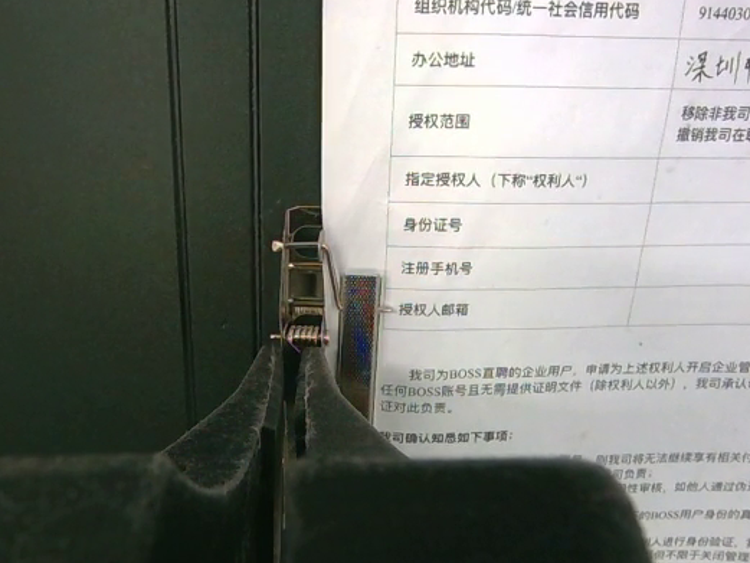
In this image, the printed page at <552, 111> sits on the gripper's right.
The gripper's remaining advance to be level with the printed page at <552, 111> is 2.4 inches.
